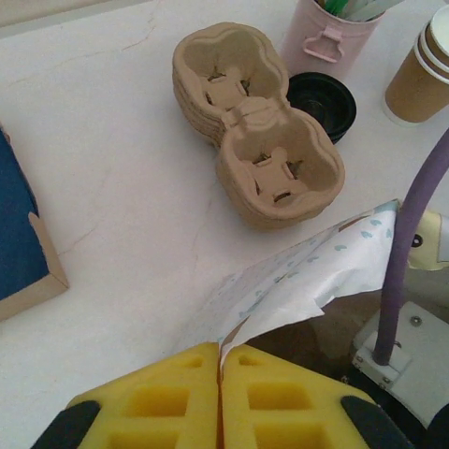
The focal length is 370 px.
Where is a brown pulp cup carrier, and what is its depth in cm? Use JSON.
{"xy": [281, 168], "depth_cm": 38.1}
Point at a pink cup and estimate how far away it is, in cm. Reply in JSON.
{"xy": [322, 42], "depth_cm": 39.4}
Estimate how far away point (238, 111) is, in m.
0.349
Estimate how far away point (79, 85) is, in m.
0.436
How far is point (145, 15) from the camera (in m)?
0.491
